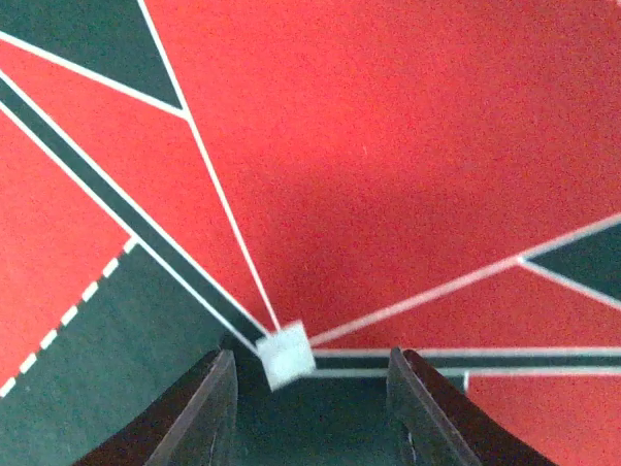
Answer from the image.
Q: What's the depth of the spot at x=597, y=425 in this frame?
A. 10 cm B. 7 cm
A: A. 10 cm
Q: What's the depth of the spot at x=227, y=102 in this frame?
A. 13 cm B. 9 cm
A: B. 9 cm
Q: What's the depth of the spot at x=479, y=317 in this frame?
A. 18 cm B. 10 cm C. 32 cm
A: B. 10 cm
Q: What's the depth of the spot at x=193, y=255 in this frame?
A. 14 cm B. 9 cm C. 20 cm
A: B. 9 cm
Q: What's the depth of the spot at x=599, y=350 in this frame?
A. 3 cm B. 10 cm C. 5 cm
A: B. 10 cm
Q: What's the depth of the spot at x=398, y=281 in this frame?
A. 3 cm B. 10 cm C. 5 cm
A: B. 10 cm
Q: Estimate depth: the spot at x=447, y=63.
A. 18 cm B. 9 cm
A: B. 9 cm
